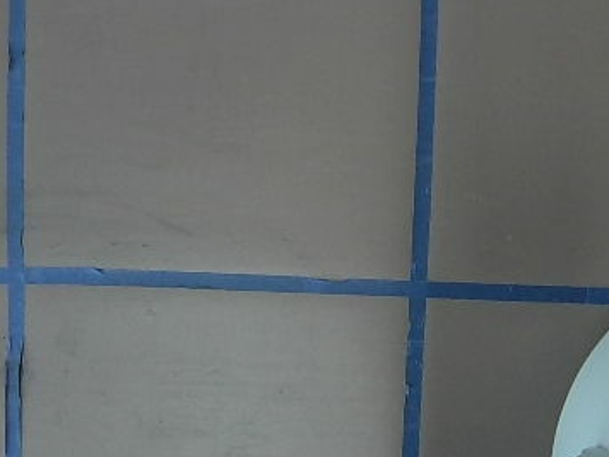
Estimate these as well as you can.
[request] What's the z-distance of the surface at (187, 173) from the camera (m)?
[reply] From where the picture was taken, the surface at (187, 173) is about 0.473 meters away.
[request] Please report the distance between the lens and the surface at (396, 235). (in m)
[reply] The surface at (396, 235) lies at roughly 0.461 meters from the camera.
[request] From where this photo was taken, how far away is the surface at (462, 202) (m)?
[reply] The surface at (462, 202) has a depth from the camera of 0.456 meters.
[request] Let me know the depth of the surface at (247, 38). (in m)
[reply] The scene depth at the surface at (247, 38) is 0.469 meters.
